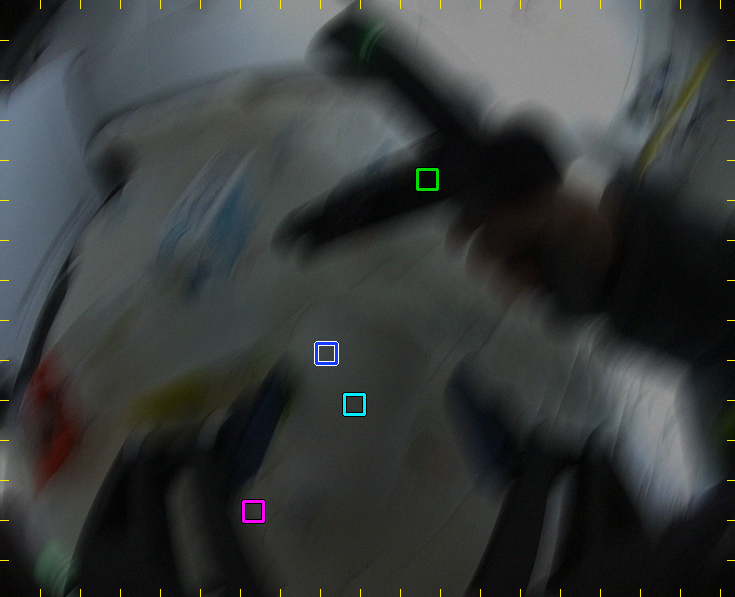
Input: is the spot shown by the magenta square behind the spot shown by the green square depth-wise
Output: Yes.
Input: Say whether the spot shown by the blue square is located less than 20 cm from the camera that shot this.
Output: Yes.
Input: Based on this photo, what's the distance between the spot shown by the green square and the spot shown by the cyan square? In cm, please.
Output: ~8.8 cm.
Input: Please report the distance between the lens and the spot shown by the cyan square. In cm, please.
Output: ~10.4 cm.
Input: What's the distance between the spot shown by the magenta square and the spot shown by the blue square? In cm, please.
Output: ~10.9 cm.
